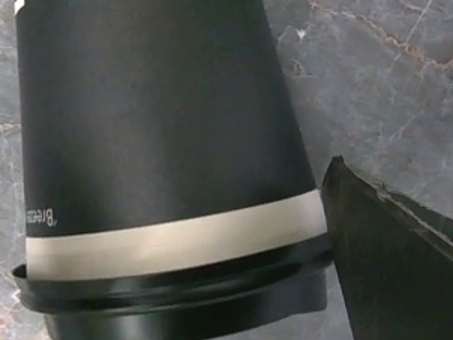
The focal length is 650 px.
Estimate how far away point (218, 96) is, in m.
0.15
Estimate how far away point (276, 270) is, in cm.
14.3
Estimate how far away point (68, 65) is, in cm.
15.3
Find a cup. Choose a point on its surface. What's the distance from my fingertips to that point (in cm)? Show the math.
Where the fingertips would meet: pixel (139, 178), depth ≈ 15.0 cm
Cup: pixel (179, 249), depth ≈ 14.1 cm
Forward = object depth − fingertip depth = 14.1 − 15.0 = -0.9 cm
Right of the fingertips ≈ 0.9 cm
Down from the fingertips ≈ 1.5 cm
Total distance = √(forward² + right² + down²) = √((-0.9)² + 0.9² + 1.5²) = 2.0 cm
